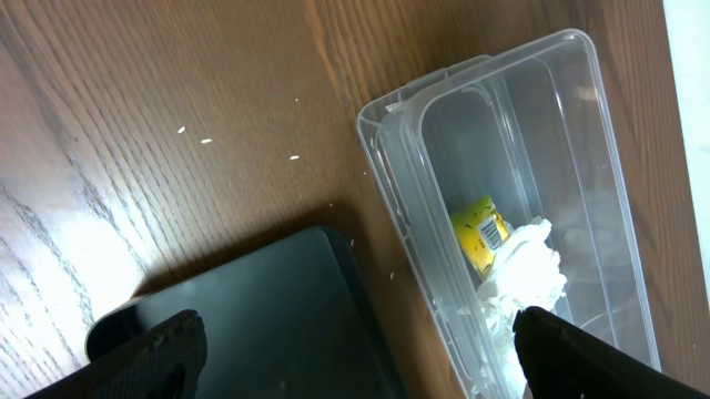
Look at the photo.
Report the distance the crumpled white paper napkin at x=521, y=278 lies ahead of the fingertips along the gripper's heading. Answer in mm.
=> 180 millimetres
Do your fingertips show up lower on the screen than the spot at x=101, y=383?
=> No
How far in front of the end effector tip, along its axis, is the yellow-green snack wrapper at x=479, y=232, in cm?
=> 19.6 centimetres
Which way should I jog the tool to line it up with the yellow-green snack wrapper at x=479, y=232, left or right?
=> Right
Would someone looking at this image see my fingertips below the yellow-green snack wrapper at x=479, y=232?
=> Yes
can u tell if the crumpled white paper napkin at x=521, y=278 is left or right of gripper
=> Right
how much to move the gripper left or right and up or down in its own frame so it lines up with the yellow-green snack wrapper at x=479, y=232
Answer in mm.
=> Right: 106 millimetres / down: 89 millimetres
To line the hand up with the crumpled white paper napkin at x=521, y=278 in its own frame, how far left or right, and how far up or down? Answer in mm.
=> Right: 143 millimetres / down: 126 millimetres
